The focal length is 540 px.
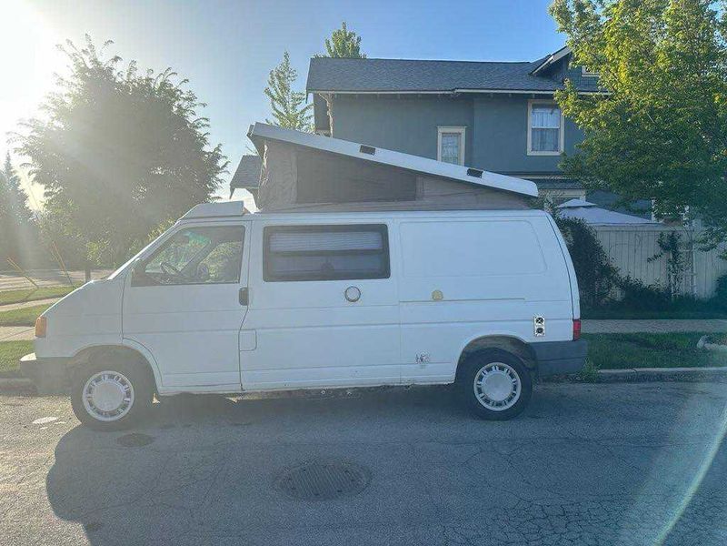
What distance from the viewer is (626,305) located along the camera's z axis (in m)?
12.8

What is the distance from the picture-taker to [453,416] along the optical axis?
5855 mm

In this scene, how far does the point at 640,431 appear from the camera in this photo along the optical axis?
5.36 meters

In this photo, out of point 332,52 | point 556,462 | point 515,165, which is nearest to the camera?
point 556,462

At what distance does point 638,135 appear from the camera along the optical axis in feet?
30.7

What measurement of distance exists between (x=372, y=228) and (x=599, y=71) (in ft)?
25.3

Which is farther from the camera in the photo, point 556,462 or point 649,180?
point 649,180

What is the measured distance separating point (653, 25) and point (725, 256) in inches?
177

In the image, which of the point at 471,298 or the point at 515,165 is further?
the point at 515,165

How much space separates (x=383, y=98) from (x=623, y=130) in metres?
10.2

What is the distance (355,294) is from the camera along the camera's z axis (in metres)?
5.40

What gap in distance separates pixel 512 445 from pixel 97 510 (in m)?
3.47

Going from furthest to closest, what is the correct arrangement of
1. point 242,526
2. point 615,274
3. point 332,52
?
point 332,52
point 615,274
point 242,526

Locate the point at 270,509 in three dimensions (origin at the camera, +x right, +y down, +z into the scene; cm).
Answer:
(-66, 168, 383)

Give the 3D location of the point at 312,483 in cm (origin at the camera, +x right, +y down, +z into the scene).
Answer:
(-41, 166, 425)

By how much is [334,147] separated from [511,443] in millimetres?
3414

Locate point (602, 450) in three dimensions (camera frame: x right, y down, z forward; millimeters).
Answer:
(2167, 1607, 4867)

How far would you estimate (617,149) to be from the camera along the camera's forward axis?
992 cm

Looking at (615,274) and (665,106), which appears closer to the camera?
(665,106)

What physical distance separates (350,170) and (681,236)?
10.6 metres

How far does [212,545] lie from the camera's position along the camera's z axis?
11.1 ft

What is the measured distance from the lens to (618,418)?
581 cm

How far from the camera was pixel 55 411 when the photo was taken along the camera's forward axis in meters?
6.24
